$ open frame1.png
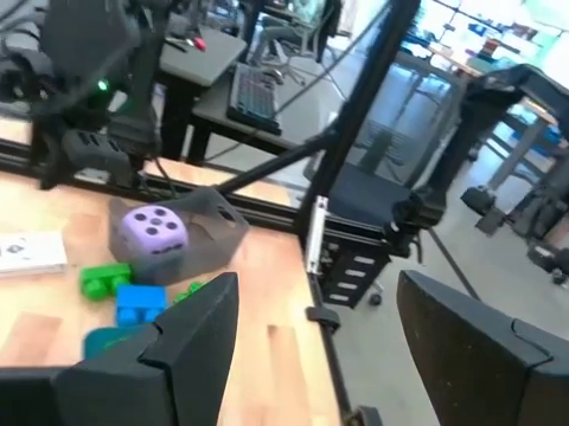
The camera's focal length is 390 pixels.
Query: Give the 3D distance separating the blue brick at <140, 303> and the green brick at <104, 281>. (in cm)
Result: 6.6 cm
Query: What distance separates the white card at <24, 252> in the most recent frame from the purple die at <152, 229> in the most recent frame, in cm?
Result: 17.4 cm
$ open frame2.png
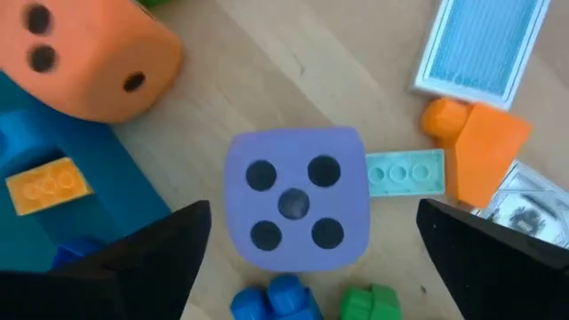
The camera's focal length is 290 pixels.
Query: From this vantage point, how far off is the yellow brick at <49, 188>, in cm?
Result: 22.7 cm
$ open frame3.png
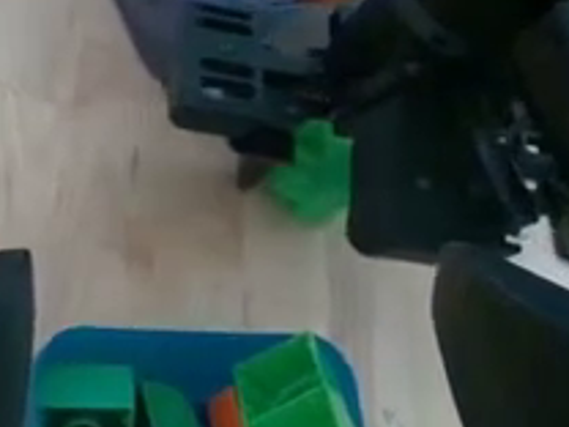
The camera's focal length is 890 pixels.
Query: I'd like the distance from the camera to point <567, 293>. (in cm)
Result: 9.4 cm
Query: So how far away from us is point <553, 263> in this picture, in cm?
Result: 54.7 cm
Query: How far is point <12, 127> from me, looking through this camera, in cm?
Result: 37.5 cm
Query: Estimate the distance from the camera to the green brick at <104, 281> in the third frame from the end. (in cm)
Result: 52.2 cm
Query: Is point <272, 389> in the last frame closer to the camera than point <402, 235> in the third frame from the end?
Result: Yes
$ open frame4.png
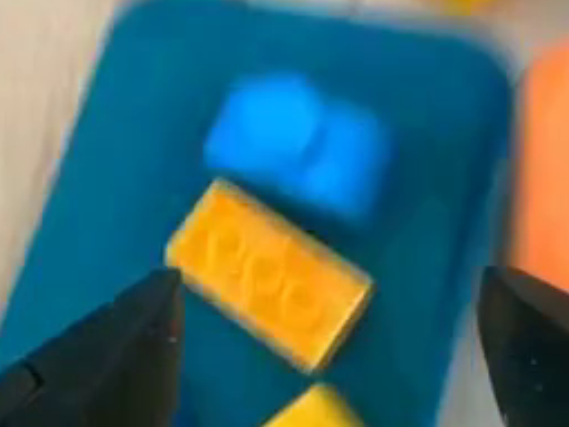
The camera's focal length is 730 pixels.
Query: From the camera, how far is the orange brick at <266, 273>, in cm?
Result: 23.6 cm
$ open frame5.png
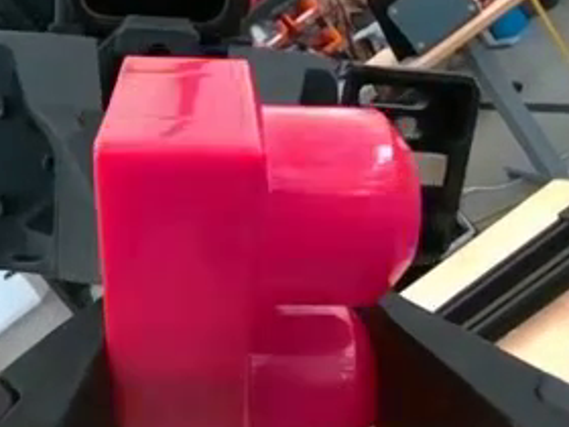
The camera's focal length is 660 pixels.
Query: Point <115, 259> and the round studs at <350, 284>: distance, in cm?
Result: 3.2 cm
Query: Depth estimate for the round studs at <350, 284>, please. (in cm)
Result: 8.8 cm
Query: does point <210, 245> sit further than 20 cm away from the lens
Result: No
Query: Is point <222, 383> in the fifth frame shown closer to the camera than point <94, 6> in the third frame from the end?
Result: Yes
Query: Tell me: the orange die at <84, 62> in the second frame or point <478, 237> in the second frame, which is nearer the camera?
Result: Point <478, 237> in the second frame
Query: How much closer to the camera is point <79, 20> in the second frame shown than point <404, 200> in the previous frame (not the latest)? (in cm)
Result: 8.7 cm
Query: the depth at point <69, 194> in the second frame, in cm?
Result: 22.5 cm
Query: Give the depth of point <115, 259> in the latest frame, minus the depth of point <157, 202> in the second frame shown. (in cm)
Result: -15.7 cm
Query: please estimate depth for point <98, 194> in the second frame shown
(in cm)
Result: 17.8 cm
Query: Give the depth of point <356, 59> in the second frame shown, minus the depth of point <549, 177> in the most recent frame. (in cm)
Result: -238.8 cm
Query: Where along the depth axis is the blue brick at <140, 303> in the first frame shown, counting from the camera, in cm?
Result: 50.1 cm
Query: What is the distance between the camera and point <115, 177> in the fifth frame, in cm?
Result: 7.0 cm
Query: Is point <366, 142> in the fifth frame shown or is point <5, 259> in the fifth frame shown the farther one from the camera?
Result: Point <5, 259> in the fifth frame shown
